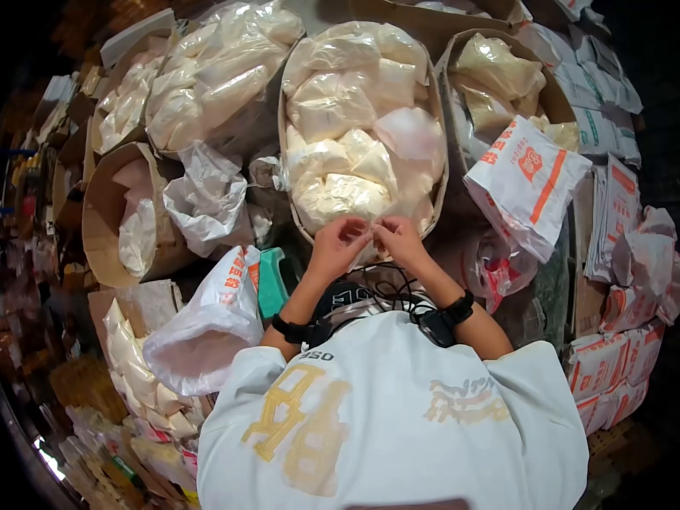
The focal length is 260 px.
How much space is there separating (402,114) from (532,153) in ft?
1.59

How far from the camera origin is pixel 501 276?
2.537 ft

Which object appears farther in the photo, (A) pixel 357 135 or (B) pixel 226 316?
(A) pixel 357 135

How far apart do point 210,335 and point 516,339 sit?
5.066ft

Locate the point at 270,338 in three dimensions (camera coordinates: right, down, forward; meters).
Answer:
(-0.126, 0.146, 0.439)

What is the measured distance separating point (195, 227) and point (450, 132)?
94.5cm

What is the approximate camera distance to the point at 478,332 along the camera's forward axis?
15.39 inches

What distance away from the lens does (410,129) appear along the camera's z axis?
2.208ft

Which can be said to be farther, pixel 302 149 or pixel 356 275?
pixel 356 275

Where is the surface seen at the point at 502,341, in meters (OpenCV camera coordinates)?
(0.283, 0.154, 0.380)

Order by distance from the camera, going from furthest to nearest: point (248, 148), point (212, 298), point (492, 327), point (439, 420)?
point (248, 148) → point (212, 298) → point (492, 327) → point (439, 420)

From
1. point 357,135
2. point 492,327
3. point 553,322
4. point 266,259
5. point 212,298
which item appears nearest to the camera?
point 492,327

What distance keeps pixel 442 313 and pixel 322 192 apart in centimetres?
48.4

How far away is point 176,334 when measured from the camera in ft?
1.89

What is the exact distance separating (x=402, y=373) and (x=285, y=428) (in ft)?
0.51

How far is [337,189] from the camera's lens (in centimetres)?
73.6

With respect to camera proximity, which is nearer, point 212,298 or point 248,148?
point 212,298

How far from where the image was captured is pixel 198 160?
0.80 metres

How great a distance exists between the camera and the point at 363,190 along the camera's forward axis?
72.2 centimetres

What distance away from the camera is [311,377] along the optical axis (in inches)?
12.41

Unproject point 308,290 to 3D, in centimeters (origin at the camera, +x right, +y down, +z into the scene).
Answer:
(-5.5, 6.1, 45.2)

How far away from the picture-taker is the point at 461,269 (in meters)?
0.98

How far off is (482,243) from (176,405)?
1.42 meters
